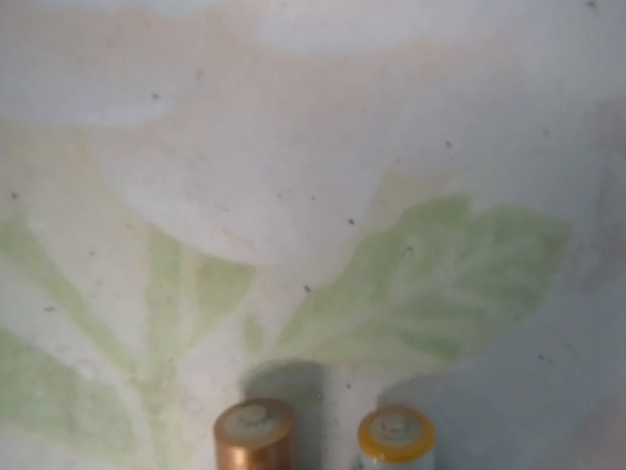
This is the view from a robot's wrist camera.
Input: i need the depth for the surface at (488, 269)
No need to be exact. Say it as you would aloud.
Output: eight centimetres
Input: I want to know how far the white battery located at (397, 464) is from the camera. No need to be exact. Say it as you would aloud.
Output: eight centimetres
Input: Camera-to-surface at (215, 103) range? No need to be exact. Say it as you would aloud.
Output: eight centimetres
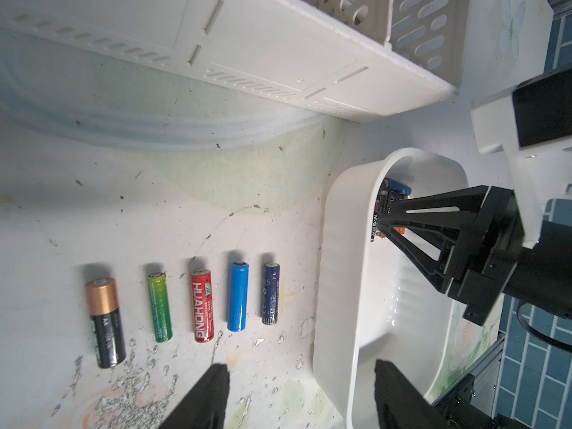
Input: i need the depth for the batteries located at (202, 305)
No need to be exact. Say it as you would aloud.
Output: seventeen centimetres
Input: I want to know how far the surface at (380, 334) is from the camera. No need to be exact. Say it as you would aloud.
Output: thirty centimetres
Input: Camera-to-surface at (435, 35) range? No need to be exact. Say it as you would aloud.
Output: seventeen centimetres
